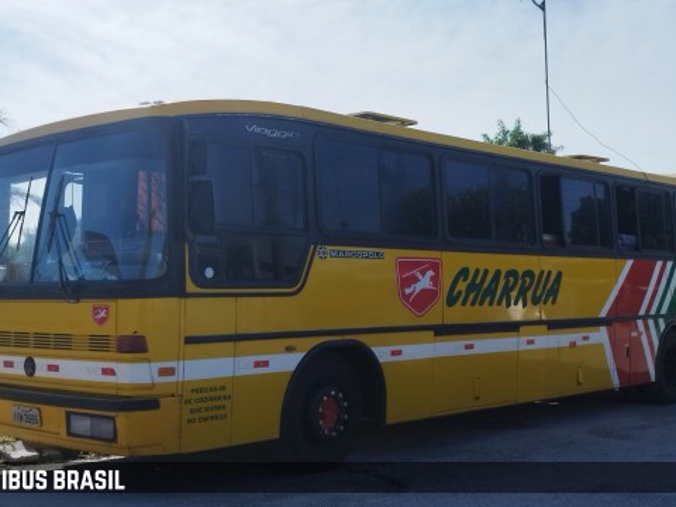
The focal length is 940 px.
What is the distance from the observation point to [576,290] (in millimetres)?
12128

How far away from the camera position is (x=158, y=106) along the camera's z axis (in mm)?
7731

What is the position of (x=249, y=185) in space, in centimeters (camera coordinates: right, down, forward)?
(-76, -59, 810)

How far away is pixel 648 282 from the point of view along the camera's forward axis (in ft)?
44.5

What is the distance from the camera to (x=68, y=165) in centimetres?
807

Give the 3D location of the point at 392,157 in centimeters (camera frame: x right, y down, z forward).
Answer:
(56, -100, 968)

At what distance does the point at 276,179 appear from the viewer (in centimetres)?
833

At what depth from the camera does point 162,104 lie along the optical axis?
7742 mm

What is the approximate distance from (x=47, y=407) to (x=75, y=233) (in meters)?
1.44

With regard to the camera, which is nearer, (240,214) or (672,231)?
(240,214)

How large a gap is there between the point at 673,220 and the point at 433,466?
713cm

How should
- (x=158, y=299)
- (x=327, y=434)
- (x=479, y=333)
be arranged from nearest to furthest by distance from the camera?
(x=158, y=299) < (x=327, y=434) < (x=479, y=333)

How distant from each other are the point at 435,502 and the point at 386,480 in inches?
38.0

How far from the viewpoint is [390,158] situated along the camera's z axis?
9.65 meters

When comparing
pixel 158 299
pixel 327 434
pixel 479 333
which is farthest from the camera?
pixel 479 333

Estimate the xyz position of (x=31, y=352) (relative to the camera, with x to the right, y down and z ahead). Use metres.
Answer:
(-2.59, 0.84, 8.01)

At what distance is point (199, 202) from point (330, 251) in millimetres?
1685

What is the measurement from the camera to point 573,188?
12.3 m

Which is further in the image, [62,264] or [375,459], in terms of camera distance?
[375,459]

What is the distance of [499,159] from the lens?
11.1 m

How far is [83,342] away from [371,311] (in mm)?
2834

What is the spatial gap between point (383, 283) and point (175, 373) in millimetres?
2666

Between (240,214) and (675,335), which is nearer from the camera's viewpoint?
(240,214)
